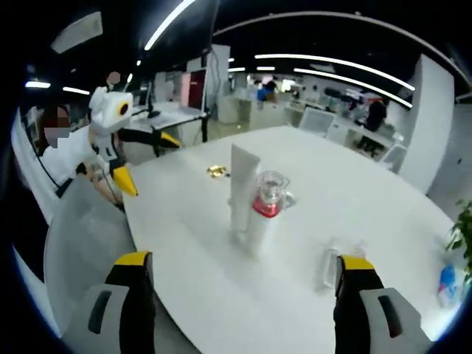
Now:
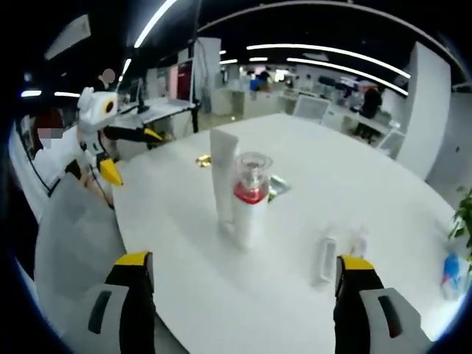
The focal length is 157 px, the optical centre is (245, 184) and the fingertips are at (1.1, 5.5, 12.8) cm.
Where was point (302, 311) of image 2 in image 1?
[305, 314]
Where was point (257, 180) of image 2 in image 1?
[275, 197]
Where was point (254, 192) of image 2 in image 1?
[271, 207]
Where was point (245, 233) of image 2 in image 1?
[259, 243]
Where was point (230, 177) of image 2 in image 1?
[248, 192]
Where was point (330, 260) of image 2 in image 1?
[332, 268]
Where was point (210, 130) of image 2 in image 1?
[230, 146]
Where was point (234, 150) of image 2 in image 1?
[255, 169]
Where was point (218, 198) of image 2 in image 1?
[234, 209]
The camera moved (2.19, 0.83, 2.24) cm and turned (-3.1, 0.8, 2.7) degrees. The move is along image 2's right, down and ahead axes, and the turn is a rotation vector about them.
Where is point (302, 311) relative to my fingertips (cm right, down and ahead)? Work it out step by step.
Same point in image 1: (305, 314)
Lens distortion: too large to triangulate
Depth by eye ~ 16.7 cm
Right of the camera ~ 8.6 cm
Down from the camera ~ 19.4 cm
Offset = (right, down, depth) - fingertips = (8.6, 19.4, 16.7) - (1.1, 5.5, 12.8) = (7.5, 13.9, 3.9) cm
Between the fingers? no
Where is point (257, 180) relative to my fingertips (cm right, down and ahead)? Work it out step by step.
Same point in image 1: (275, 197)
Lens distortion: small
Corrected for the turn = (275, 197) rotated by (3.1, -0.8, -2.7) degrees = (273, 187)
Disparity in x = 273 - 257 = 16 px
Pixels from centre = 273 - 245 = 28 px
Depth = (focal length * move right - pixels from centre * move ahead) / disparity = (157 * 2.19 - 28 * 2.24) / 16 = (343.83 - 62.72) / 16 = 281.11 / 16 = 17.6 cm
Right of the camera = (x - centre x) * depth / focal length = (257 - 245) * 17.6 / 157 = 1.3 cm
Down from the camera = (y - centre y) * depth / focal length = (180 - 184) * 17.6 / 157 = -0.4 cm
Offset = (right, down, depth) - fingertips = (1.3, -0.4, 17.6) - (1.1, 5.5, 12.8) = (0.2, -5.9, 4.8) cm
Between the fingers? no
